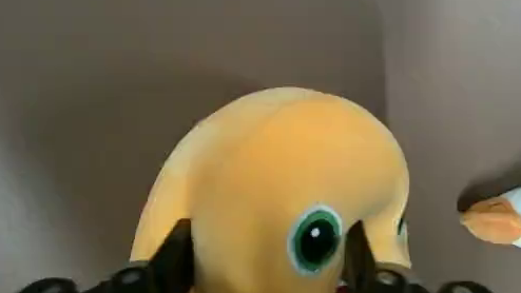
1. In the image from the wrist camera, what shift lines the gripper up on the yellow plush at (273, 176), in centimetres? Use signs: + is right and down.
[+0.3, -3.2]
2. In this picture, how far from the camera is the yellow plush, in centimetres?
12.7
